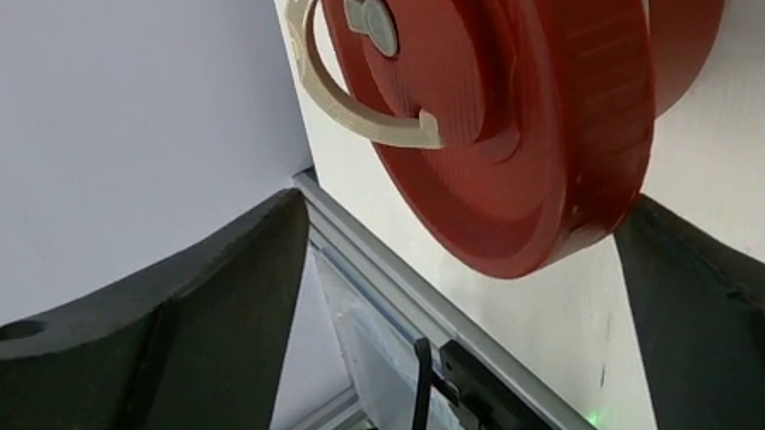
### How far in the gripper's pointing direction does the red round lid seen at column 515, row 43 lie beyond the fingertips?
0.5 centimetres

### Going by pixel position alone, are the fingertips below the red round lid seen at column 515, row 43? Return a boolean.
true

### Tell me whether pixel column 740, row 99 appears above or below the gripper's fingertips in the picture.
above

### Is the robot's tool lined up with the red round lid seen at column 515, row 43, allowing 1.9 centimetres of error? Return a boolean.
false

